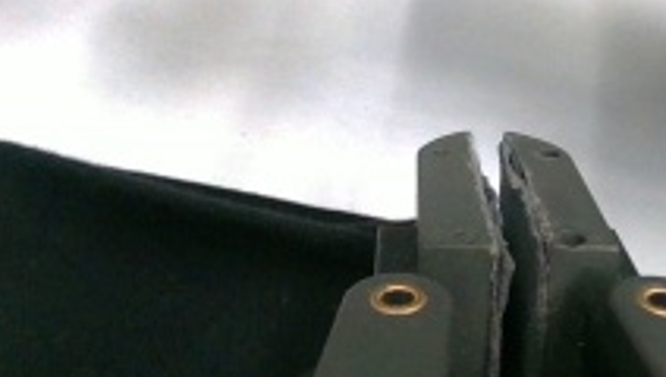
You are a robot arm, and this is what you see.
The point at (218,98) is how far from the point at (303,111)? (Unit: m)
Approx. 0.024 m
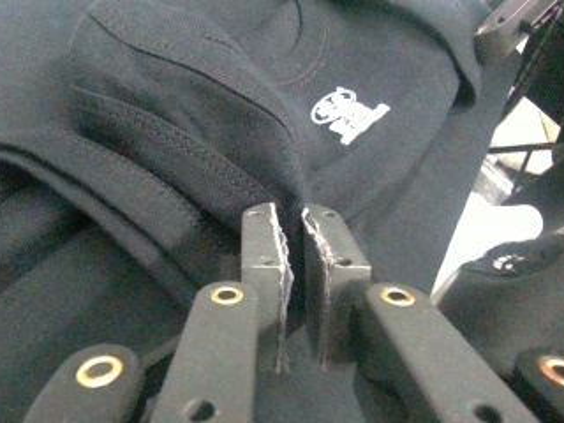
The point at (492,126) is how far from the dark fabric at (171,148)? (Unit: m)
Approx. 0.214 m
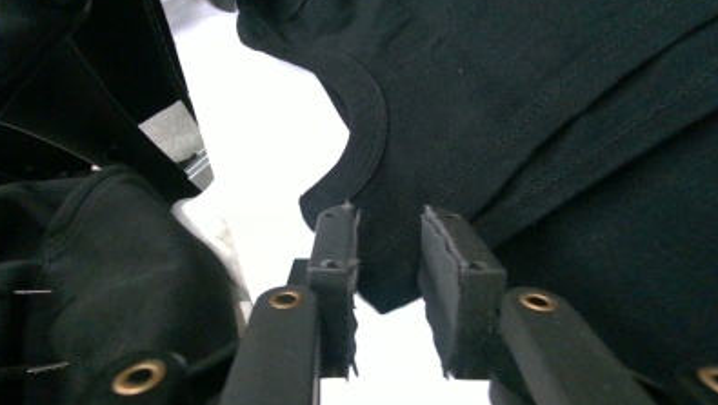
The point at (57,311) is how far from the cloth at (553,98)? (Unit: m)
Approx. 0.308 m
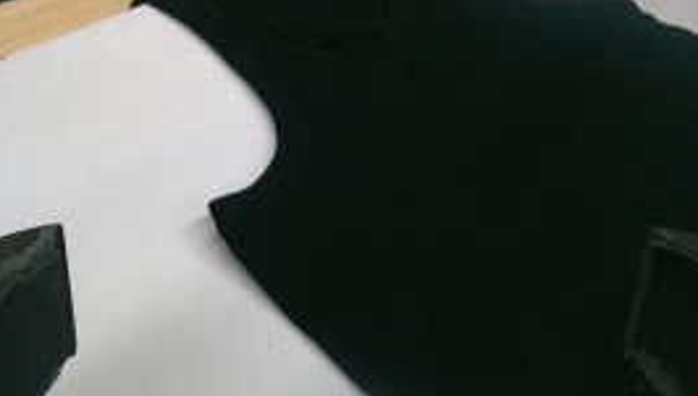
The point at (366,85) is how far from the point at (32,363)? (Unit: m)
Approx. 0.293 m
